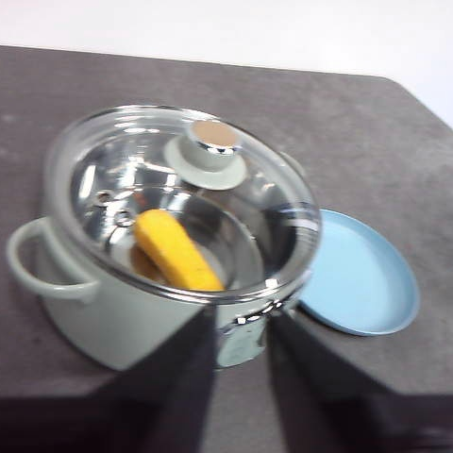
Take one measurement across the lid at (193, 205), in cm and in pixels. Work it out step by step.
Actual size: about 23.5 cm
Edges: (47, 169), (317, 237)
Size in pixels = sqrt((317 - 47)^2 + (237 - 169)^2) = 278 px
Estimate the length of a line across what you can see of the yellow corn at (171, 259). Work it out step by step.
Actual size: about 3.9 cm
Edges: (160, 269), (193, 242)
Size in pixels = sqrt((193 - 160)^2 + (269 - 242)^2) = 43 px
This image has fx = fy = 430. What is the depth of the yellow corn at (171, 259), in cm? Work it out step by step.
Depth = focal length * actual size / size in pixels = 430 * 3.9 / 43 = 39.0 cm
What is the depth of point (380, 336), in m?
0.506
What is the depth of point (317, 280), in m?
0.533
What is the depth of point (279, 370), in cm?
12.9
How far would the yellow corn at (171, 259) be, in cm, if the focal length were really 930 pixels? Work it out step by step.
Depth = focal length * actual size / size in pixels = 930 * 3.9 / 43 = 84.3 cm
